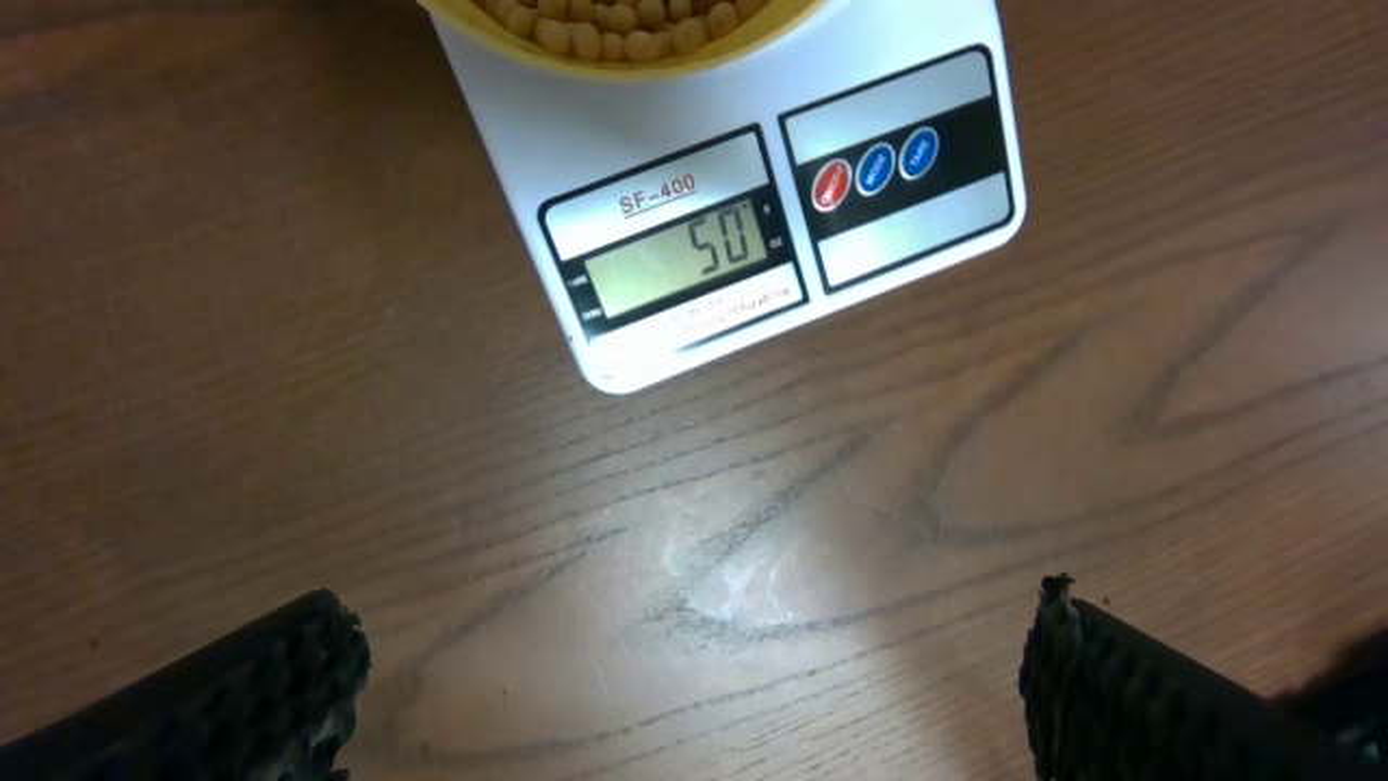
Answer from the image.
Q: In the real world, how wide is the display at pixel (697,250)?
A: 1.8 centimeters
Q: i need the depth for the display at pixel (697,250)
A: 20.7 centimeters
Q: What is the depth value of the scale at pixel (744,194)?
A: 20.5 centimeters
